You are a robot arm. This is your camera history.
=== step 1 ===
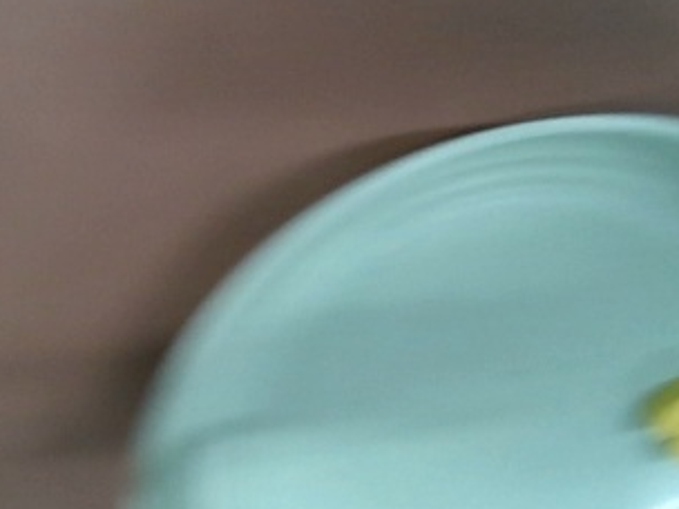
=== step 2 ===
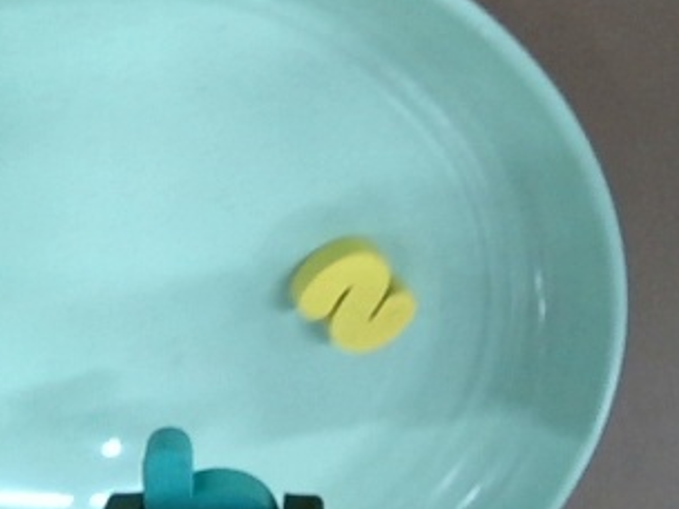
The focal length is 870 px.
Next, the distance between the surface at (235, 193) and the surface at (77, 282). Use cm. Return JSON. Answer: {"estimate_cm": 4}
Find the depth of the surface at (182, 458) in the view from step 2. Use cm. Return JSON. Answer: {"estimate_cm": 14}
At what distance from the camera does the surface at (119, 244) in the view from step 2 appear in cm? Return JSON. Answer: {"estimate_cm": 17}
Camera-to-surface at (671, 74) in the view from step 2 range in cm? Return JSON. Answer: {"estimate_cm": 18}
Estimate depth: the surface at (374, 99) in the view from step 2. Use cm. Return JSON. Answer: {"estimate_cm": 16}
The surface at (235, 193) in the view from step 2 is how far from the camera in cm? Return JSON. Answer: {"estimate_cm": 17}
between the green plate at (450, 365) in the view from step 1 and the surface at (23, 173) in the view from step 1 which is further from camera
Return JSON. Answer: {"estimate": "green plate at (450, 365) in the view from step 1"}
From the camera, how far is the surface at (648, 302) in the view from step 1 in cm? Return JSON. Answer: {"estimate_cm": 22}
